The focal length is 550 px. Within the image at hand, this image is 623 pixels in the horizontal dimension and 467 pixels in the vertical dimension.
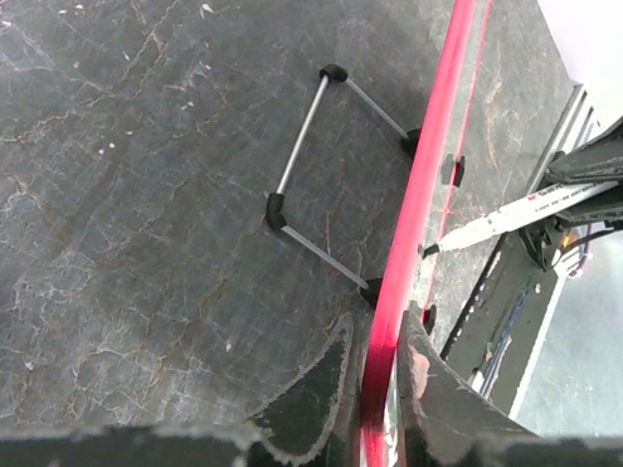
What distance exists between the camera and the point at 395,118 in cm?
49.3

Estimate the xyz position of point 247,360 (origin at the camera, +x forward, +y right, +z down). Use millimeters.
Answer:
(345, -39, 80)

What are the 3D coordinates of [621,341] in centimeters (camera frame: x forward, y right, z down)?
(77.4, 47.6, 16.6)

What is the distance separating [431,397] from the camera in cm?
8.6

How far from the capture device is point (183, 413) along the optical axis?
1.022 ft

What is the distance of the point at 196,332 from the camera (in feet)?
1.07

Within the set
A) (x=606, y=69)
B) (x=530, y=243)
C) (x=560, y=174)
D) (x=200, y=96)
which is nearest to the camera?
(x=560, y=174)

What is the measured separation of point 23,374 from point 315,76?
0.29 metres

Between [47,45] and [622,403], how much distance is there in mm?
814

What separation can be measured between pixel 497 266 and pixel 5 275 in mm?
455

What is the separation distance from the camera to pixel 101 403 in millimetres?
286

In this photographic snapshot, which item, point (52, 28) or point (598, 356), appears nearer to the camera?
point (52, 28)

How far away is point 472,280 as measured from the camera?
0.53 meters

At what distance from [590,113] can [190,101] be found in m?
0.75

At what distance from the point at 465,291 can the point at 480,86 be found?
0.25 meters

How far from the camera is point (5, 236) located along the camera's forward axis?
0.27m

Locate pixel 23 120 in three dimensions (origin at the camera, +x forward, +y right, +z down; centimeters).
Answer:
(29.0, -13.9, -5.5)

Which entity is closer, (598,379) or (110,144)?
(110,144)

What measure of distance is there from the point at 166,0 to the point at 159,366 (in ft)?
0.73

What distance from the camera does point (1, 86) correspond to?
0.29 m

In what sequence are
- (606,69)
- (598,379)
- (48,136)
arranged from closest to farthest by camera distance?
(48,136), (598,379), (606,69)

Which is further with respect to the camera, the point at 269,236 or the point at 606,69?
the point at 606,69

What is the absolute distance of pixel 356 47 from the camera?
1.557 ft
